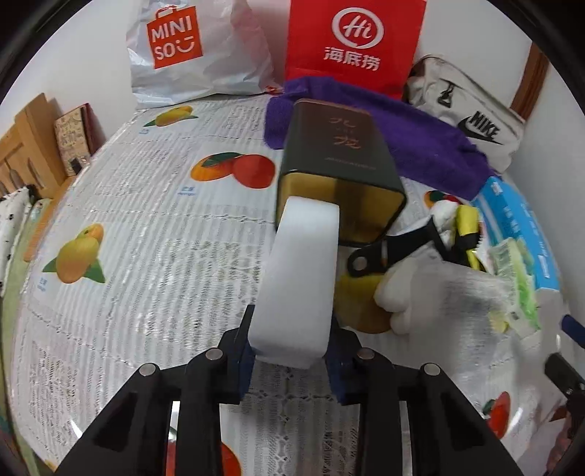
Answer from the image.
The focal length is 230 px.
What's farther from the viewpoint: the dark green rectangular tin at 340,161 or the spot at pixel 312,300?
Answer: The farther one is the dark green rectangular tin at 340,161.
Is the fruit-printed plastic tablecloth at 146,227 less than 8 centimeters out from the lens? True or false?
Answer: False
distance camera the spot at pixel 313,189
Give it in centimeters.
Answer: Approximately 12.4 centimeters.
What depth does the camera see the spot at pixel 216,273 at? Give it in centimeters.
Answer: About 14.4 centimeters from the camera.
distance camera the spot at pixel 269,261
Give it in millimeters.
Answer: Maybe 94 millimeters.
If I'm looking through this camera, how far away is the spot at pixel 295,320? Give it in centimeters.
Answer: Its depth is about 8.1 centimeters.
